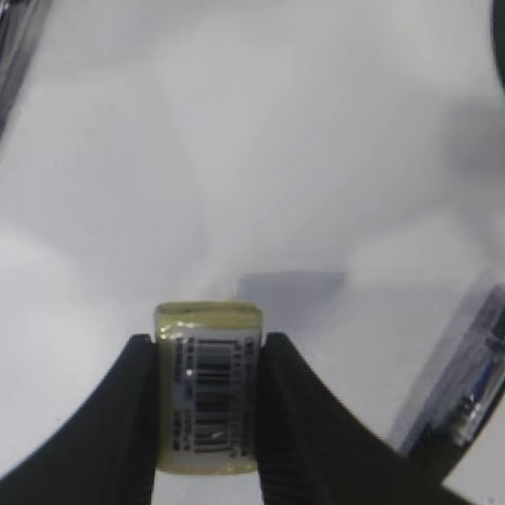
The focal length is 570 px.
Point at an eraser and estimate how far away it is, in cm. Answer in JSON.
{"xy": [208, 399], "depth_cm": 10.8}
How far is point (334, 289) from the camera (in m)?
0.15
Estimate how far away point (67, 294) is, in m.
0.15
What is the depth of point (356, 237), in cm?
14.7
